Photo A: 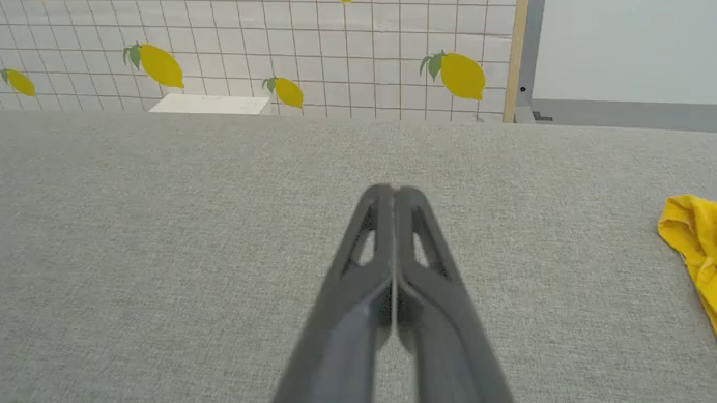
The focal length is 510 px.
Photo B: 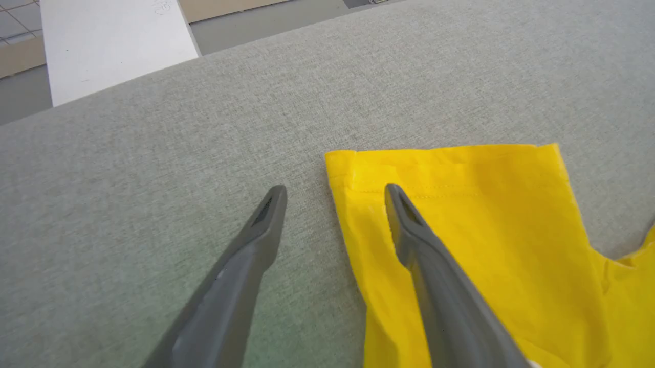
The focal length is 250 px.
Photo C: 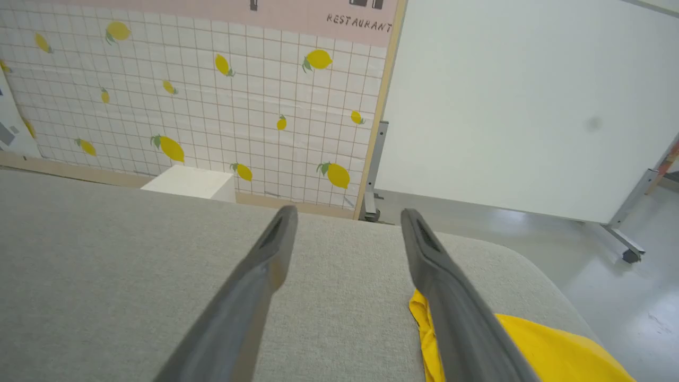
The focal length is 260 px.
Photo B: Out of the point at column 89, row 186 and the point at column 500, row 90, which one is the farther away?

The point at column 500, row 90.

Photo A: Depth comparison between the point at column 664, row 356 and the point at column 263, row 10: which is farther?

The point at column 263, row 10.

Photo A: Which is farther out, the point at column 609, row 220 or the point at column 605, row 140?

The point at column 605, row 140.

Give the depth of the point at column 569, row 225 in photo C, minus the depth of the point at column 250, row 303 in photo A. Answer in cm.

91 centimeters.

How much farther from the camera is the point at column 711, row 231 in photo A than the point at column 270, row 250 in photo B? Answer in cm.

20 centimeters.

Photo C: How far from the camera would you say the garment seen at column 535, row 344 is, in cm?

26 centimeters.

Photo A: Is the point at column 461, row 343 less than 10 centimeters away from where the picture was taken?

Yes.

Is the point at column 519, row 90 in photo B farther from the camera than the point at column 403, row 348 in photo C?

No.

